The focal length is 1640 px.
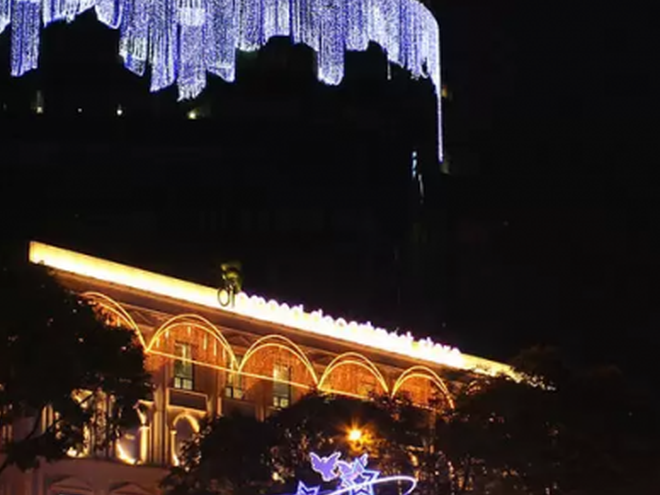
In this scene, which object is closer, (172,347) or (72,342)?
(72,342)

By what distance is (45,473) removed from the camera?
58253mm

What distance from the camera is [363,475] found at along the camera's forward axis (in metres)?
34.5

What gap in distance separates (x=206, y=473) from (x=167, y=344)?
8354 mm

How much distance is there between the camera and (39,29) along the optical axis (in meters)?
74.8

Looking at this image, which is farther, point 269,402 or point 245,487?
point 269,402

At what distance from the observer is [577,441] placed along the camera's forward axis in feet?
183

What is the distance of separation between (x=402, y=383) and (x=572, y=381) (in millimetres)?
18670

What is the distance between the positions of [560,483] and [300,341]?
17444mm

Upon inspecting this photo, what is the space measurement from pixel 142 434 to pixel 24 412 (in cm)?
1926

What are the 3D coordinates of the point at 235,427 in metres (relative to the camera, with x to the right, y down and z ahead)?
(-3.23, 6.18, 56.17)

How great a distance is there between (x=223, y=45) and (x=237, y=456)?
22.4 metres

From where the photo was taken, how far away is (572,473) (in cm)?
5552

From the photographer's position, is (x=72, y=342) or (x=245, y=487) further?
(x=245, y=487)

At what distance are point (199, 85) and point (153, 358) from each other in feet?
53.4

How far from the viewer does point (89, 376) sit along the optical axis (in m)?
45.0

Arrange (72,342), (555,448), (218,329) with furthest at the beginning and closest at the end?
(218,329), (555,448), (72,342)

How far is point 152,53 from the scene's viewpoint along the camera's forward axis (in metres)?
71.2

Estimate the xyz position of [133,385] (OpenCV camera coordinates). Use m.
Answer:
(-5.52, 3.88, 46.19)

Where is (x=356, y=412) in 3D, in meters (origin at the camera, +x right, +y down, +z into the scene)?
(0.93, 5.83, 57.73)

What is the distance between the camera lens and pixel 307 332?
231 ft

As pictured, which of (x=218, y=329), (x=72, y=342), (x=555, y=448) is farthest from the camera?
(x=218, y=329)

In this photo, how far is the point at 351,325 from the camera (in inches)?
2855
